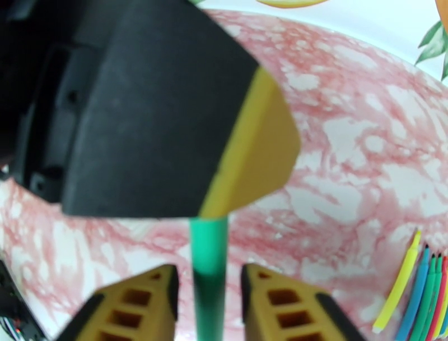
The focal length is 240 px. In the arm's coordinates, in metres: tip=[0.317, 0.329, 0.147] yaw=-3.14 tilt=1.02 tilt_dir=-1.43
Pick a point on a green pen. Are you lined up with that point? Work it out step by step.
Green pen: at (209, 252)
Where the gripper would land if it went straight down: (217, 277)
Error right in the image ≈ 0.000 m
Error up in the image ≈ 0.009 m
Image right, in the arm's axes = (cos(yaw), sin(yaw)) = (cos(-3.14), sin(-3.14)) = (-1.000, -0.002)
Image up, in the arm's axes = (-sin(yaw), cos(yaw)) = (0.002, -1.000)
Move = error right · image right + error up · image up = 0.000 · (-1.000, -0.002) + 0.009 · (0.002, -1.000) = (0.000, -0.009) m
Target = tip + move = (0.317, 0.329) + (0.000, -0.009) = (0.317, 0.320) m
Distance to move = √(0.000² + (-0.009)²) = 0.009 m
Lined up (within 0.02 m)? 0.009 < 0.02, so yes
